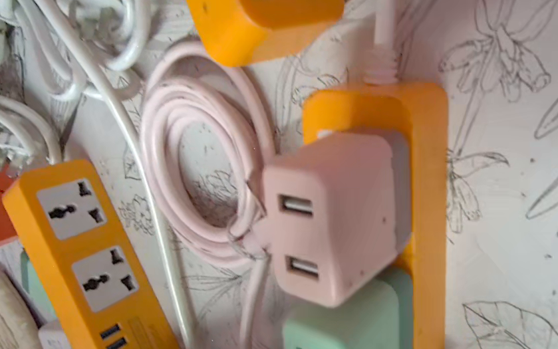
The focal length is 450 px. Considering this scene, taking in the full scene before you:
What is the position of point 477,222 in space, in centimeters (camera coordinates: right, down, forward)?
(8.1, 1.8, 17.0)

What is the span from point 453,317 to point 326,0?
136mm

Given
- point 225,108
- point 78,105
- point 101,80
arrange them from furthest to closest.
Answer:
point 78,105 > point 101,80 > point 225,108

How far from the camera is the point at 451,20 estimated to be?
15.8cm

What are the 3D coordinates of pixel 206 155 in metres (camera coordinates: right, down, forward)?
(-0.038, -0.010, 0.274)

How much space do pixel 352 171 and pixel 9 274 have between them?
20.54 inches

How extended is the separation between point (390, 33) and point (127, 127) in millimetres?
164

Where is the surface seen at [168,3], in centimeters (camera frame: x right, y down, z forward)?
(-5.6, -8.6, 26.1)

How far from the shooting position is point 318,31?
17.8 centimetres

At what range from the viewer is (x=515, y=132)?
0.151 metres

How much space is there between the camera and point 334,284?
0.382ft

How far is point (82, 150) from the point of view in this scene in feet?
1.198

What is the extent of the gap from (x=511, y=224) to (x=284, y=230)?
96 millimetres

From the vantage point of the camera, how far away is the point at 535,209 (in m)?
0.153

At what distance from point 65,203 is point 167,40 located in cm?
13.9

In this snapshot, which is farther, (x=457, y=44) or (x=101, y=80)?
(x=101, y=80)

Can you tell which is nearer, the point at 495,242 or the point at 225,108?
the point at 495,242

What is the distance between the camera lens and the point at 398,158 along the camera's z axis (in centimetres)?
13.3

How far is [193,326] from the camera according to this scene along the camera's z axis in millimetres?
332

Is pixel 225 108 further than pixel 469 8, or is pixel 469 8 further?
pixel 225 108

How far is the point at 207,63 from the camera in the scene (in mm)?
253

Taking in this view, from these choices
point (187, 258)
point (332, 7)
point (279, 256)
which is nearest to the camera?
point (279, 256)

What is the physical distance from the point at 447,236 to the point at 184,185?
17.1 centimetres
